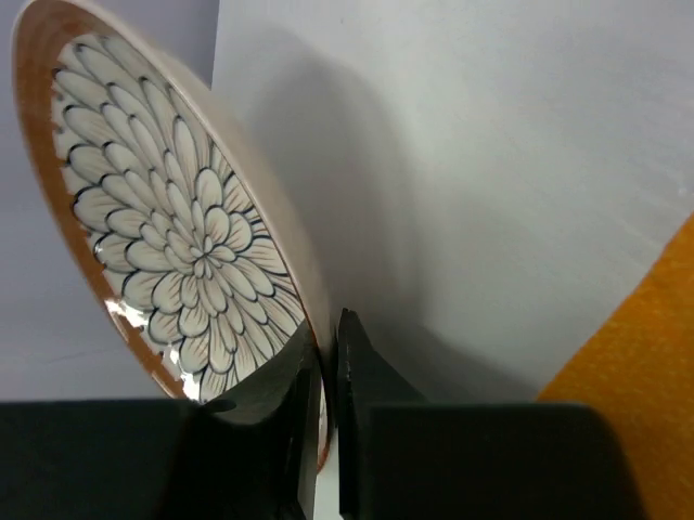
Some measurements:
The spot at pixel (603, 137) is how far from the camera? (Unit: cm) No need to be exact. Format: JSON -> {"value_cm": 7}
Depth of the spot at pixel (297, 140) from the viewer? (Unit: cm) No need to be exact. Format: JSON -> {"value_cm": 18}
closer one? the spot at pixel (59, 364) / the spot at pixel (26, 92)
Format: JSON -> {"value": "spot at pixel (26, 92)"}
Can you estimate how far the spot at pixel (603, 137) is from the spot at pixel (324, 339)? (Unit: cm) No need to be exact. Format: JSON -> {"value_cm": 8}
